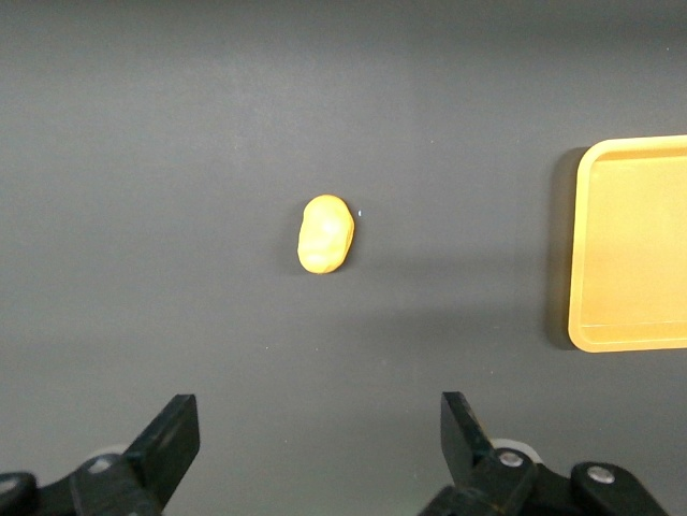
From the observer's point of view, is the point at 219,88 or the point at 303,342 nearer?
the point at 219,88

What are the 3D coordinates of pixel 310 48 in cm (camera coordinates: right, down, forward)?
(-4.2, -24.8, 48.2)

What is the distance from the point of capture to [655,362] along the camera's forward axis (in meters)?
0.563

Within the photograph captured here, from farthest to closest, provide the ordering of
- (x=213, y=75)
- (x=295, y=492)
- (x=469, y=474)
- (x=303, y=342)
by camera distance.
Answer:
(x=295, y=492) > (x=303, y=342) > (x=213, y=75) > (x=469, y=474)

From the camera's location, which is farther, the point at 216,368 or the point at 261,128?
the point at 216,368

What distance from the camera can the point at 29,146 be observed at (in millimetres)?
508

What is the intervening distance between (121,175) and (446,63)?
1.367ft

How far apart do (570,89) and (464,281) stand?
0.853 feet

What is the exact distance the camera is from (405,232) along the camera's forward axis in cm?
52.9

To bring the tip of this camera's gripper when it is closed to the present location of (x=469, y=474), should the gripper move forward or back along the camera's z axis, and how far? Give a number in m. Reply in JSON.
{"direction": "back", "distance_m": 0.056}

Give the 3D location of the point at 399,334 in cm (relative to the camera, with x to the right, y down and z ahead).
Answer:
(7.1, 9.7, 55.8)

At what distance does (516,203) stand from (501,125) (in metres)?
0.097

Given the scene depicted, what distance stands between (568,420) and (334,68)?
567mm

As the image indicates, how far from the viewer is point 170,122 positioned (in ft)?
1.642

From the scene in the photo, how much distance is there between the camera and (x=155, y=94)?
1.620 ft

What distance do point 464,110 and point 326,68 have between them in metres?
0.170

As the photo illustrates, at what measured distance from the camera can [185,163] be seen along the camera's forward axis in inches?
20.14

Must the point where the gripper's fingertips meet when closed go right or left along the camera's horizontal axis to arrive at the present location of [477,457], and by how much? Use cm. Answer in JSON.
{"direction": "right", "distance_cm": 4.6}

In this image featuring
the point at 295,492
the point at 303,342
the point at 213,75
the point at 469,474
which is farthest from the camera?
the point at 295,492

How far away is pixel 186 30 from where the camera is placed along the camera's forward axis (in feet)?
1.570

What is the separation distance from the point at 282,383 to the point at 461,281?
10.97 inches

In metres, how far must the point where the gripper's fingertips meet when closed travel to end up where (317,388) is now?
0.428

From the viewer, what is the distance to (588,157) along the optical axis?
1.567ft

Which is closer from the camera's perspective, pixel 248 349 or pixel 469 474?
pixel 469 474

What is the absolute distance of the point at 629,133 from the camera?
1.634ft

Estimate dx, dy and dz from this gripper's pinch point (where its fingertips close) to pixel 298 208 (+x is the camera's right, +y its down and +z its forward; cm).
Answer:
(-5.0, -13.1, 35.9)

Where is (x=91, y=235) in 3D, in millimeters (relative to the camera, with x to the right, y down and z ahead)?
(-329, -34, 532)
